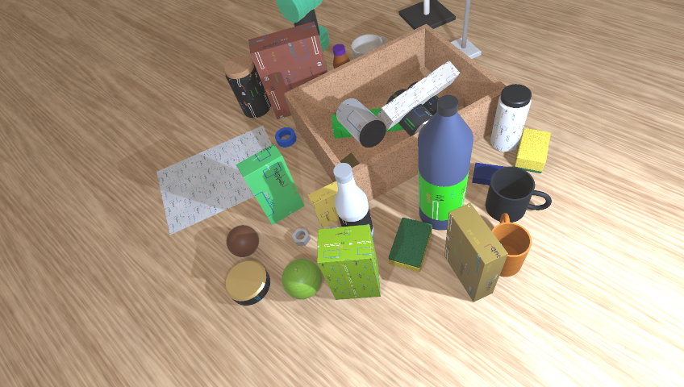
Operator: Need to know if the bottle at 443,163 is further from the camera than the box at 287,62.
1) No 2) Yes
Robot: 1
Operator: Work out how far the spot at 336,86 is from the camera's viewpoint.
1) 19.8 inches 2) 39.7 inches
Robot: 2
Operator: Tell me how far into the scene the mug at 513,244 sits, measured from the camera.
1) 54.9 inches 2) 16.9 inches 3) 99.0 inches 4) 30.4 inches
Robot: 4
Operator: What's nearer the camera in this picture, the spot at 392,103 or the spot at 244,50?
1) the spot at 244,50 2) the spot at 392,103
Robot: 2
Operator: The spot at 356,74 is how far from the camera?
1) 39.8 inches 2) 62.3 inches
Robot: 1
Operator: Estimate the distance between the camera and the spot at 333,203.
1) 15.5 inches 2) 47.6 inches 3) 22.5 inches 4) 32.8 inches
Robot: 4
